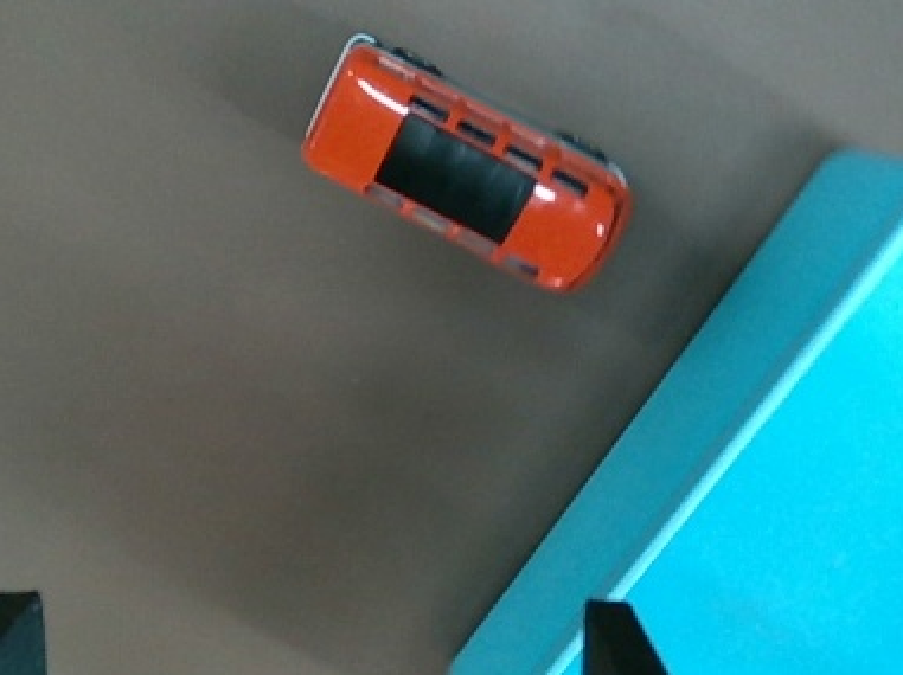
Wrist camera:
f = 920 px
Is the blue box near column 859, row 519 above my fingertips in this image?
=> yes
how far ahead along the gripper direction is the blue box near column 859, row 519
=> 22.2 cm
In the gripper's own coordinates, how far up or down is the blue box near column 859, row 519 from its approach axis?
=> 6.7 cm down
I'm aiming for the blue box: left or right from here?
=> right
